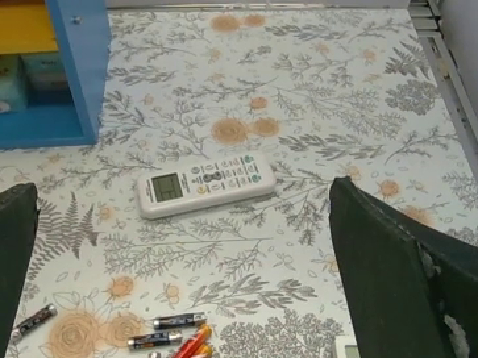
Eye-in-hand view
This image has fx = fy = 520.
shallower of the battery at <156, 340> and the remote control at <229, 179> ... battery
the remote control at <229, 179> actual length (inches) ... 5
